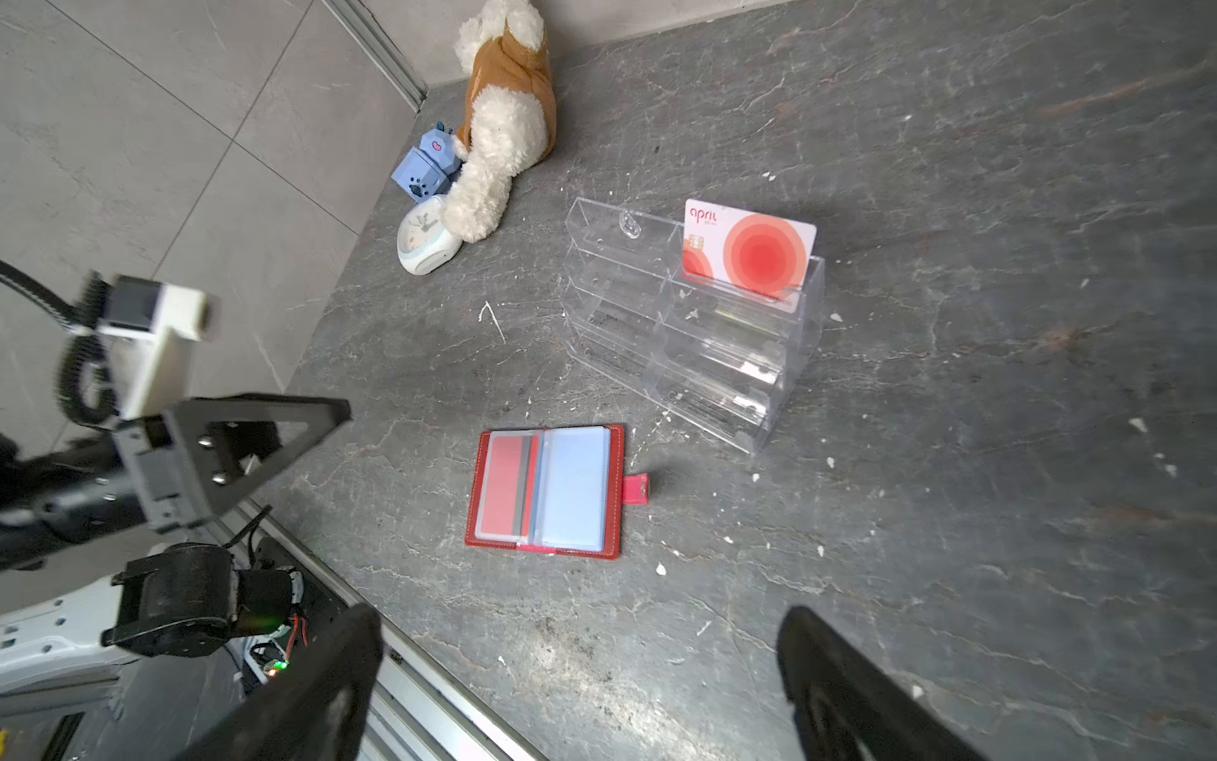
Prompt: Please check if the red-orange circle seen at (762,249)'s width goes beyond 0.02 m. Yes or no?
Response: Yes

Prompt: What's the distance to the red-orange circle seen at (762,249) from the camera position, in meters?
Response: Approximately 0.266 m

